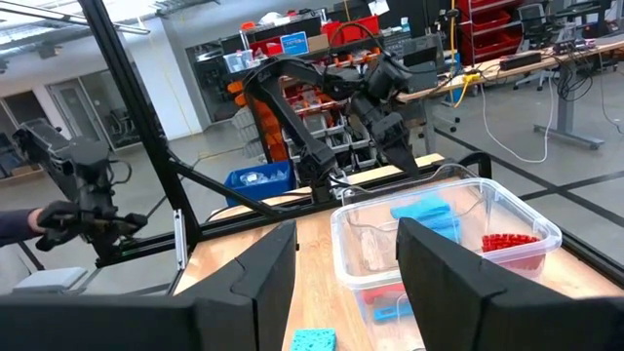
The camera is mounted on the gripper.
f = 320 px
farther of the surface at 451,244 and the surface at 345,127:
the surface at 345,127
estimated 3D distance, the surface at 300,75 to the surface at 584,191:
7.1 feet
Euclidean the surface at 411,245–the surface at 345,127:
7.6 feet
